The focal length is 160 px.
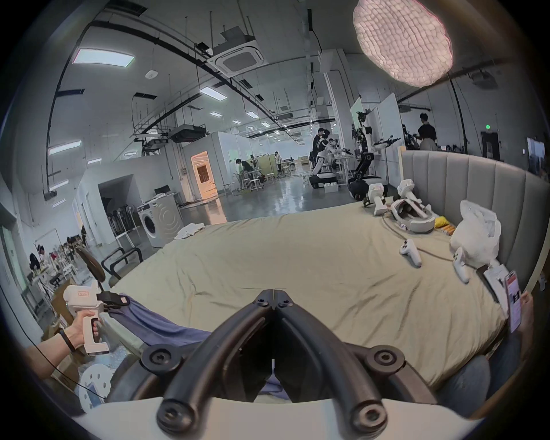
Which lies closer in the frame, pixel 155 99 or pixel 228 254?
pixel 228 254

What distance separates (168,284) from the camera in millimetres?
625

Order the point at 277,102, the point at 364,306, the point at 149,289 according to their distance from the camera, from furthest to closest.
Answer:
the point at 277,102, the point at 149,289, the point at 364,306

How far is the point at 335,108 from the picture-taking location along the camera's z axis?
15.499 feet

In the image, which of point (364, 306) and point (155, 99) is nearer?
point (364, 306)

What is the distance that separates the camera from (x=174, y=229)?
101.26 inches

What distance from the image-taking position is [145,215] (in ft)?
7.422

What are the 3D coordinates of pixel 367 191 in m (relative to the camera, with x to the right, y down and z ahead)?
(1.497, -0.462, 2.355)

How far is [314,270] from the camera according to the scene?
55.9cm

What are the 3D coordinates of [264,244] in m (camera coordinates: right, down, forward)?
(-0.057, 0.127, 0.838)

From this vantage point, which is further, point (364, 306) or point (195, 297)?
point (195, 297)

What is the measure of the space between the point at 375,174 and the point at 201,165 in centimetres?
728.2

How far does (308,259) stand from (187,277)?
0.560 m

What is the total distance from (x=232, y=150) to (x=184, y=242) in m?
6.983

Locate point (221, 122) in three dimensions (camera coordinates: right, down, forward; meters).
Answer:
(-2.583, -4.709, 6.669)

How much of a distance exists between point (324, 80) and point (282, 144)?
3528 millimetres

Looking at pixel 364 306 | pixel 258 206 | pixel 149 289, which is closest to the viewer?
pixel 364 306

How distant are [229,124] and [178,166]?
3.185 meters

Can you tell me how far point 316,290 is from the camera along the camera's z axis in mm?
469

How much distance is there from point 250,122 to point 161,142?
14.279 feet

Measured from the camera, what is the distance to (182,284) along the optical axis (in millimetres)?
622

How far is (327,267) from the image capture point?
1.818ft

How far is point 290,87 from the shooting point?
20.006 ft
